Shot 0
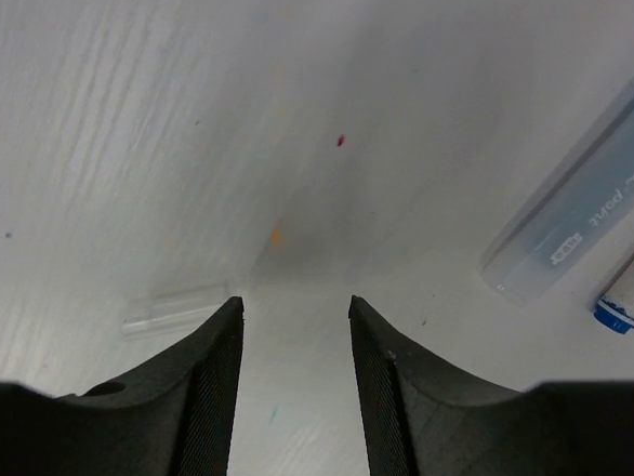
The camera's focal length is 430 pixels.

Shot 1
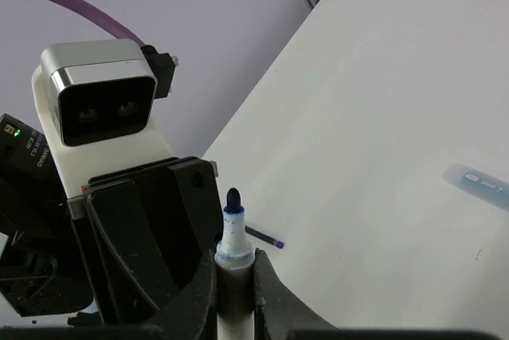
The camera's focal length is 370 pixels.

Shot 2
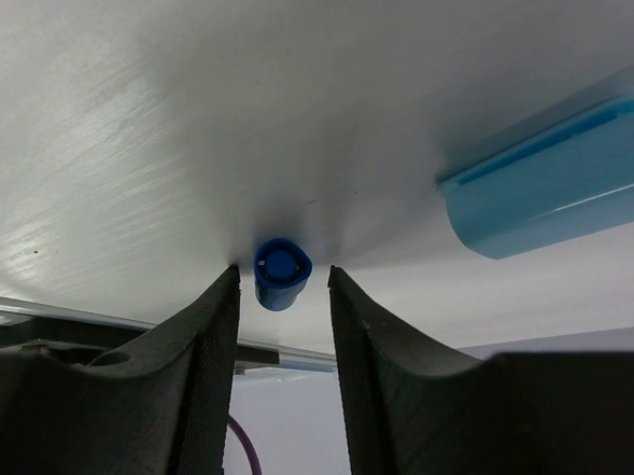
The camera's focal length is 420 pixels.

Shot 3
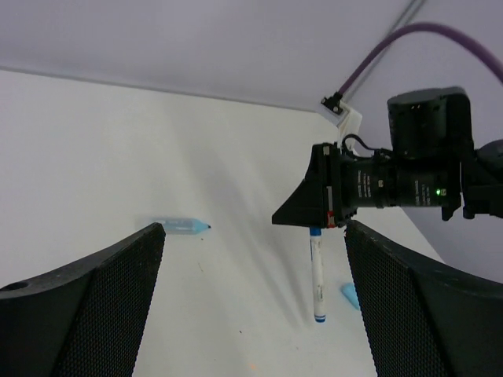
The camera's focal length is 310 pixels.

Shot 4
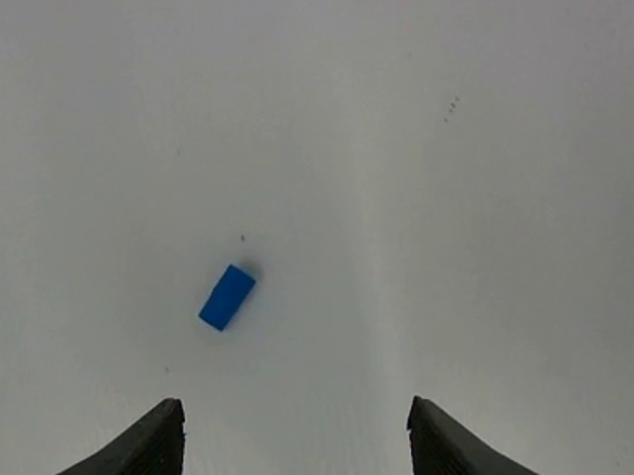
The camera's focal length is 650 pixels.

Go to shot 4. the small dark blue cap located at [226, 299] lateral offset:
left by 34 millimeters
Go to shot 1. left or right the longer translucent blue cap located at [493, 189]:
right
